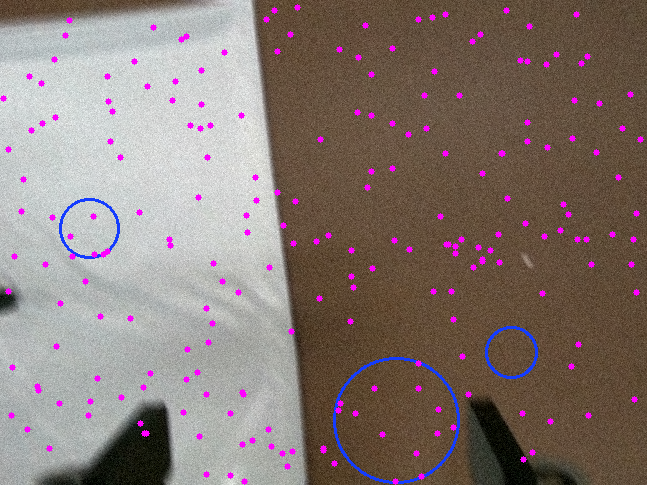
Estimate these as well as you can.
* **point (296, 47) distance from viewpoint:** 60.6 centimetres
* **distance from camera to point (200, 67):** 61.5 centimetres
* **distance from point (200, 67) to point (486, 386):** 53.8 centimetres
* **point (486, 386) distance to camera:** 64.6 centimetres
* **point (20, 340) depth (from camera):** 68.0 centimetres
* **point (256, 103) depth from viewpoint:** 61.7 centimetres
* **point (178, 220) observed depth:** 64.4 centimetres
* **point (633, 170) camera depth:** 59.5 centimetres
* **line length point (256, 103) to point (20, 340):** 43.4 centimetres
